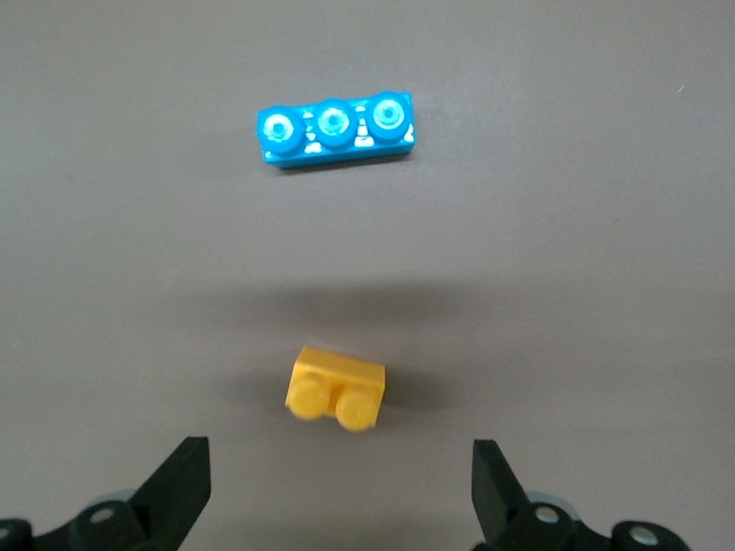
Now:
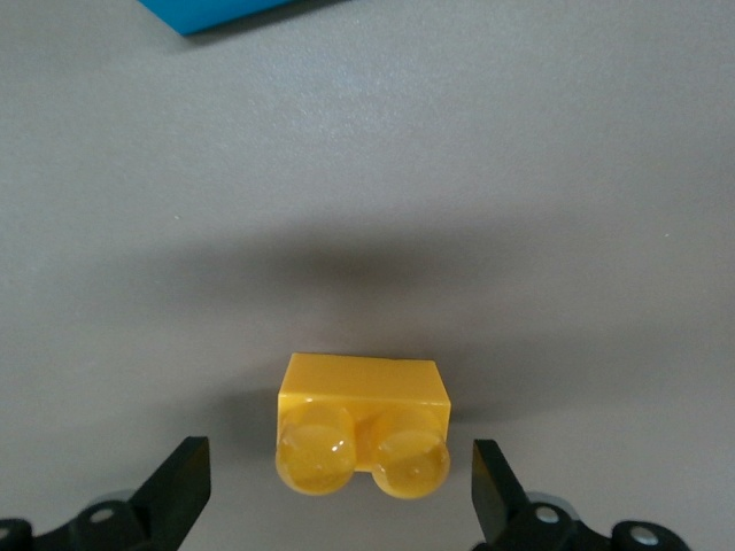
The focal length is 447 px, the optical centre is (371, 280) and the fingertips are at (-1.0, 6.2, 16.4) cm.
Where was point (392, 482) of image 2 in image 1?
[345, 418]
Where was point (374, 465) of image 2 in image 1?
[338, 408]
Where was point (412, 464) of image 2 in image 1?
[357, 409]
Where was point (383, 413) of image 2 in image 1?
[347, 384]
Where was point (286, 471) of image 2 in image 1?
[291, 402]
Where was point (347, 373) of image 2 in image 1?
[333, 361]
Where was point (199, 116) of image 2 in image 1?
[277, 211]
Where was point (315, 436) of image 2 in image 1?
[310, 387]
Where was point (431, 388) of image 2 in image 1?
[376, 376]
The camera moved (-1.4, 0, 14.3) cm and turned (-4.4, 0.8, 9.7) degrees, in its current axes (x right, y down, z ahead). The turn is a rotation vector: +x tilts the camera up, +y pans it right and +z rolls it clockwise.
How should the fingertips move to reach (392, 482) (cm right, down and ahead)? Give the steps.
In image 1: (345, 418)
Lens distortion: small
Corrected for the turn = (345, 418) rotated by (4.4, -0.8, -9.7) degrees = (360, 384)
Shift in y = 384 - 482 = -98 px
Pixels from centre = 384 - 280 = 104 px
Depth = (focal length × move down - pixels from centre × move ahead) / shift = (447 × 0 - 104 × 14.3) / (-98) = (0 - 1487.2) / (-98) = -1487.2 / (-98) = 15.2 cm
Right of the camera = (x - centre x) × depth / focal length = (392 - 371) × 15.2 / 447 = 0.7 cm
Down from the camera = (y - centre y) × depth / focal length = (482 - 280) × 15.2 / 447 = 6.9 cm
From the fingertips = (right, down, depth) - fingertips = (0.7, 6.9, 15.2) - (-1.0, 6.2, 16.4) = (1.7, 0.7, -1.2) cm
Would closing now pinch that exact spot? yes
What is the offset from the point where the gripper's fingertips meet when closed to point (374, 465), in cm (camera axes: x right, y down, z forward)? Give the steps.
In image 1: (338, 408)
Lens distortion: small
Corrected for the turn = (338, 408) rotated by (4.4, -0.8, -9.7) degrees = (351, 376)
Shift in y = 376 - 465 = -89 px
Pixels from centre = 376 - 280 = 96 px
Depth = (focal length × move down - pixels from centre × move ahead) / shift = (447 × 0 - 96 × 14.3) / (-89) = (0 - 1372.8) / (-89) = -1372.8 / (-89) = 15.4 cm
Right of the camera = (x - centre x) × depth / focal length = (374 - 371) × 15.4 / 447 = 0.1 cm
Down from the camera = (y - centre y) × depth / focal length = (465 - 280) × 15.4 / 447 = 6.4 cm
From the fingertips = (right, down, depth) - fingertips = (0.1, 6.4, 15.4) - (-1.0, 6.2, 16.4) = (1.1, 0.2, -1.0) cm
Would closing now pinch that exact spot? yes
